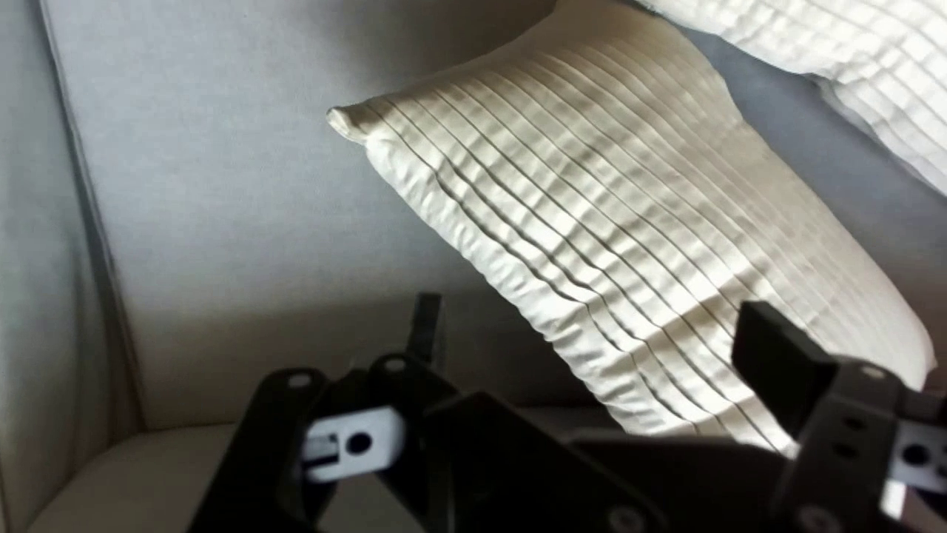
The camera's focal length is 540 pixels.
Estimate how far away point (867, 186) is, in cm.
47.7
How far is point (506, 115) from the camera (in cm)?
32.4
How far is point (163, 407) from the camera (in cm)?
48.7
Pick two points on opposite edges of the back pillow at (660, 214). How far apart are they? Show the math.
True size ≈ 20.1 cm
Edges: (539, 332), (751, 127)
Size in the image = √((751 - 539)² + (332 - 127)²) = 295 px
